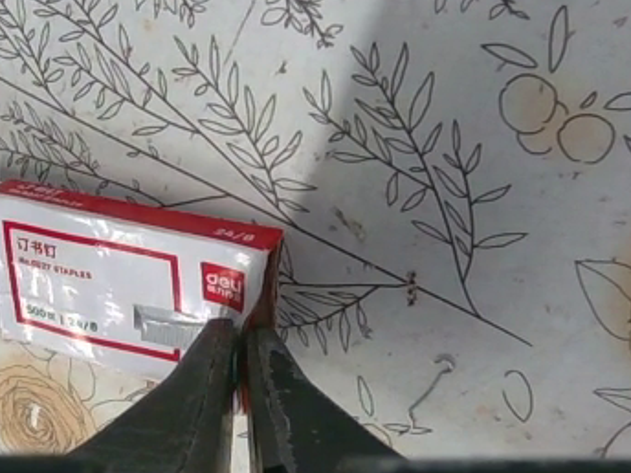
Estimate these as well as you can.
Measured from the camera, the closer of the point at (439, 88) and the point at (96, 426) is the point at (439, 88).
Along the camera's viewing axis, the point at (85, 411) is 0.18 m out.
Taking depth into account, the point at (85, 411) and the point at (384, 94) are 0.12 m apart.
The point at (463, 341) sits 0.14 m from the camera.
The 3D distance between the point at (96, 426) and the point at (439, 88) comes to 0.13 m.
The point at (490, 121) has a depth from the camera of 0.12 m.
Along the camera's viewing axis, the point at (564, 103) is 0.12 m out.
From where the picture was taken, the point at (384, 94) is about 0.13 m away.
